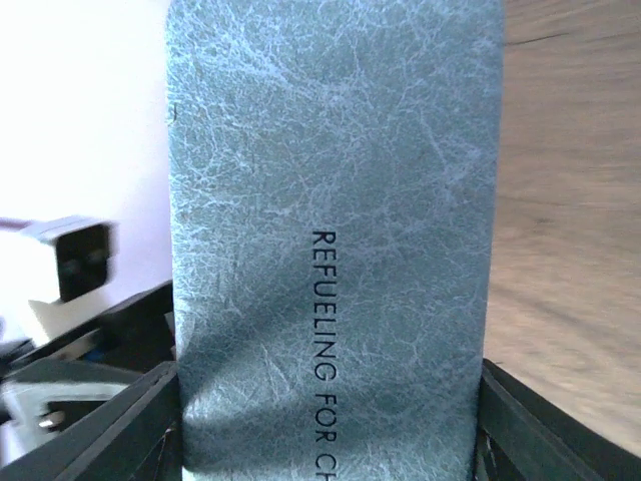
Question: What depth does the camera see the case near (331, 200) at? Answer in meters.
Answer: 0.073 m

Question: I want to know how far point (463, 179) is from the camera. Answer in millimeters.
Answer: 72 mm

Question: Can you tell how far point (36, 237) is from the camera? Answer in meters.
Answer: 0.204 m

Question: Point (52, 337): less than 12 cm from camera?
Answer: no

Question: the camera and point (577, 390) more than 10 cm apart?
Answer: yes

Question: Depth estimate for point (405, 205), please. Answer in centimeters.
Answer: 7.3 cm

